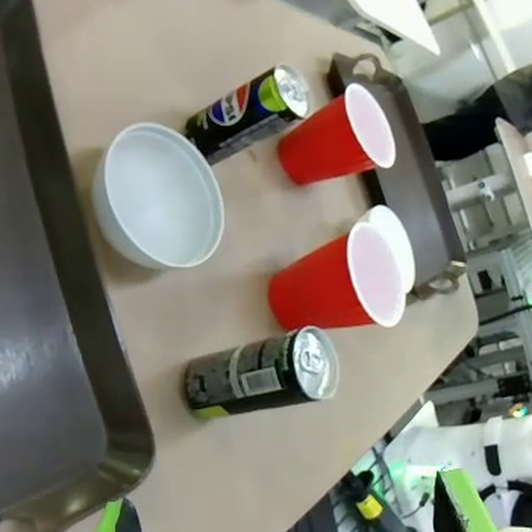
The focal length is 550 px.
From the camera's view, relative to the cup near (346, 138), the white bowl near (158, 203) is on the left.
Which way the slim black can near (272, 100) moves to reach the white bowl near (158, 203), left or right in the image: left.
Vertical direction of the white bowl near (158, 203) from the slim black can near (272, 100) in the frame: down
